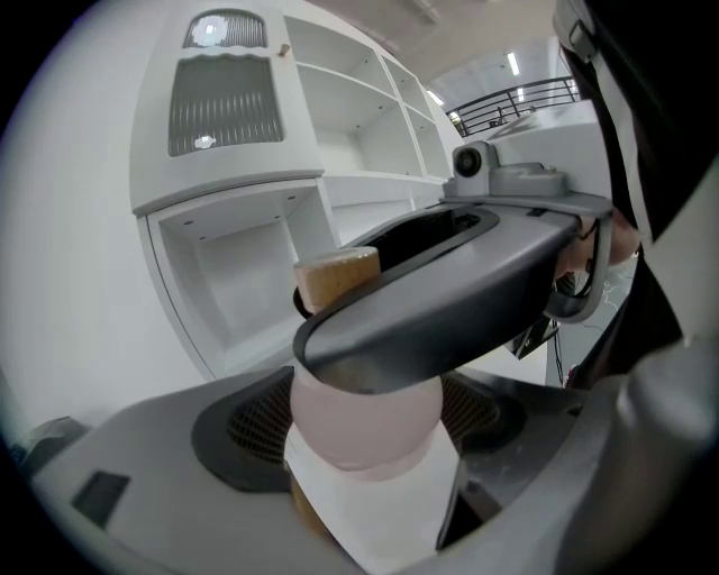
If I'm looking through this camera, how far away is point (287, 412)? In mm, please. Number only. 67
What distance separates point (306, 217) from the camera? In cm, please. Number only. 35.7
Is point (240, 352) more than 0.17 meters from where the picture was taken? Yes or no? Yes.
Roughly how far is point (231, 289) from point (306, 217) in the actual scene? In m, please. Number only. 0.290
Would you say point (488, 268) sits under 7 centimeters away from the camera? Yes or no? Yes.
